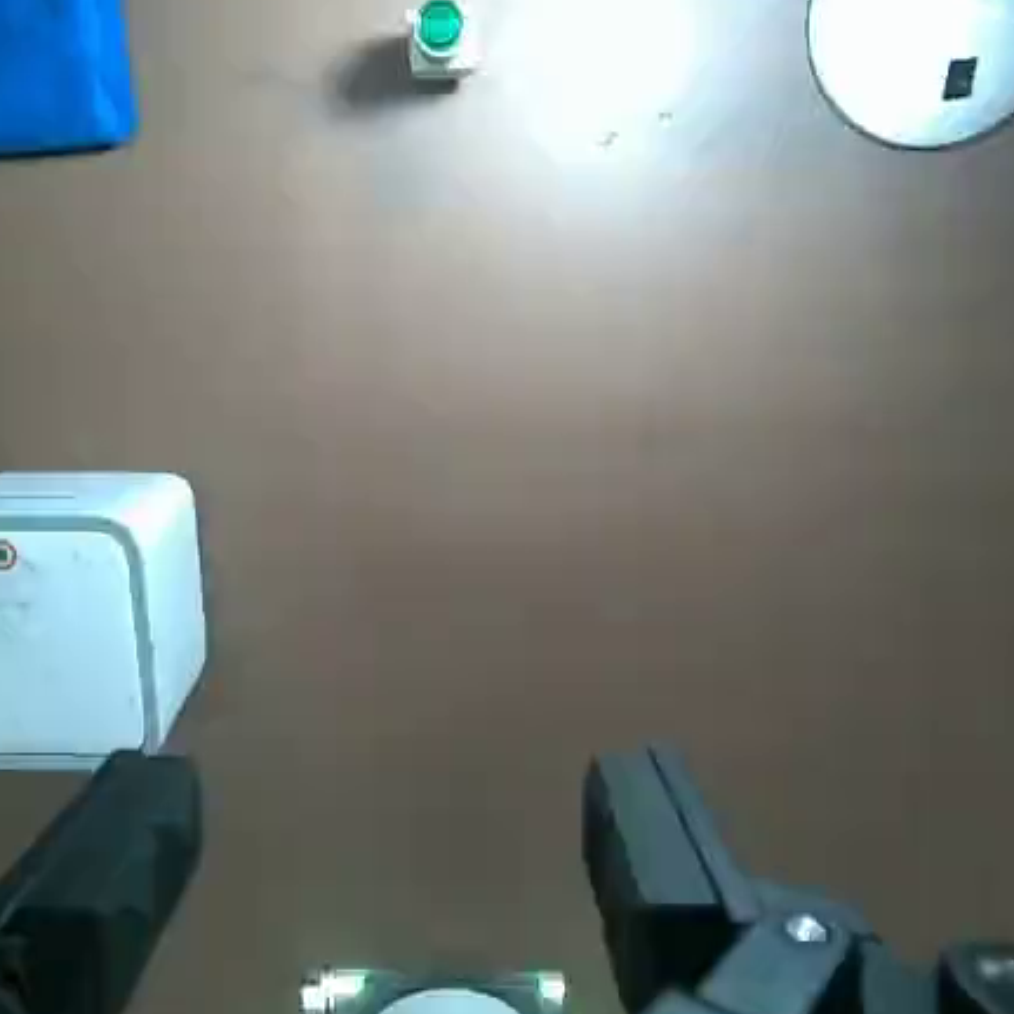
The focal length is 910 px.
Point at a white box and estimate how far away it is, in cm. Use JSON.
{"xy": [38, 598], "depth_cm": 48.0}
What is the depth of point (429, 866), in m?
0.661
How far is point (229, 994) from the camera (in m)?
0.694
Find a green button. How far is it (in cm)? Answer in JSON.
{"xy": [441, 22], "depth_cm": 44.5}
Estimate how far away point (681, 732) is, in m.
0.629
